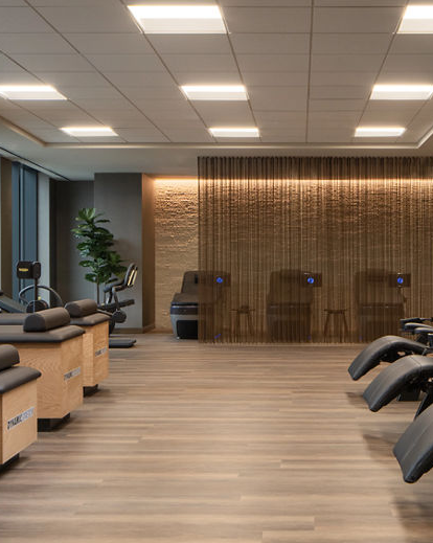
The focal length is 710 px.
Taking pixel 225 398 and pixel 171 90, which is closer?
pixel 225 398

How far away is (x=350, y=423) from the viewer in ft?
16.7

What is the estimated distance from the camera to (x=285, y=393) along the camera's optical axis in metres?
6.43

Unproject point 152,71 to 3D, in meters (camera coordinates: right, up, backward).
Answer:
(-0.62, 1.95, -7.08)

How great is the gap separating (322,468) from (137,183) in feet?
32.7

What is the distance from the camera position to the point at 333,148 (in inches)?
427

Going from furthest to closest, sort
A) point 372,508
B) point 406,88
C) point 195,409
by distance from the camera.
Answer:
1. point 406,88
2. point 195,409
3. point 372,508

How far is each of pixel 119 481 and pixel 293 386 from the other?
3.44 metres

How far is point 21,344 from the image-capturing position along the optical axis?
15.2ft

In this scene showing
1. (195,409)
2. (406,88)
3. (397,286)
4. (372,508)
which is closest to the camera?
(372,508)

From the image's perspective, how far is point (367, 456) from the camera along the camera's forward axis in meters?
4.12

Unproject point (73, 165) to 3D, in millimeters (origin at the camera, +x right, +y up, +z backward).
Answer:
(-2523, 1863, -12803)

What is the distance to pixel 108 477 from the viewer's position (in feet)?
12.3

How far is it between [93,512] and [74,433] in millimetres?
1691

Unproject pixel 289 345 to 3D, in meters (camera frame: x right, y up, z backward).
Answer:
(1.16, -1.18, -11.21)

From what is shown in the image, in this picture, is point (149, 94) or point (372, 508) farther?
point (149, 94)

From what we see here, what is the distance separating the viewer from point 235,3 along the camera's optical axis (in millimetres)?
5333

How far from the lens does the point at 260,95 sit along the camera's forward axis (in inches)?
314

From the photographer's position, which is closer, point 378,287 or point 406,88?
point 406,88

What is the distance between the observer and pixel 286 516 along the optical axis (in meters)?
3.08

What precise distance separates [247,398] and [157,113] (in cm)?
422

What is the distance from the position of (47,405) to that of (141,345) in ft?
20.5

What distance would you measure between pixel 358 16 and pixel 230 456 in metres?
3.49
